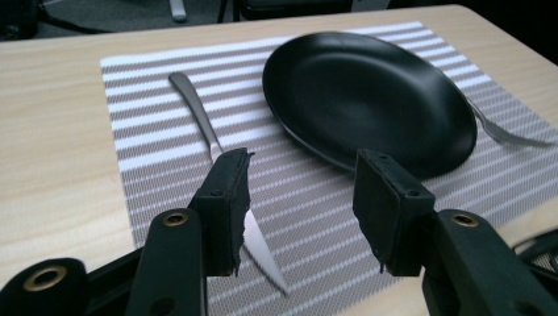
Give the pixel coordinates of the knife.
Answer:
(217, 152)

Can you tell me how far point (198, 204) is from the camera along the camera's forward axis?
0.075 metres

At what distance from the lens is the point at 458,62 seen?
0.388 metres

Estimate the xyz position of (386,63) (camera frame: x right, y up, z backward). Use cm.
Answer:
(12.7, 10.9, -33.2)

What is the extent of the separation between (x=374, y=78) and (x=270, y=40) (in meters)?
0.138

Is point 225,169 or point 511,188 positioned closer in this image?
point 225,169

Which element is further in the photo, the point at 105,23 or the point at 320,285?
the point at 105,23

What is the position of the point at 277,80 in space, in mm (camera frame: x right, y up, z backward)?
(-1, 75, -280)

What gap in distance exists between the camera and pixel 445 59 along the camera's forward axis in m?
0.387

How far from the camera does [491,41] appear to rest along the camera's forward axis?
17.34 inches

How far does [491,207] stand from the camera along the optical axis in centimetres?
24.7

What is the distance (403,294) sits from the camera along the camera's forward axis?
19.3 cm

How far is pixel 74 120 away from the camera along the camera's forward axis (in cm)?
24.3

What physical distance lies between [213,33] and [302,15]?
69.2 cm

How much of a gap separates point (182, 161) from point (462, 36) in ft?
1.507

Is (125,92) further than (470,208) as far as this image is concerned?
Yes

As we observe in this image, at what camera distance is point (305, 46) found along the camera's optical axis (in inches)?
12.63
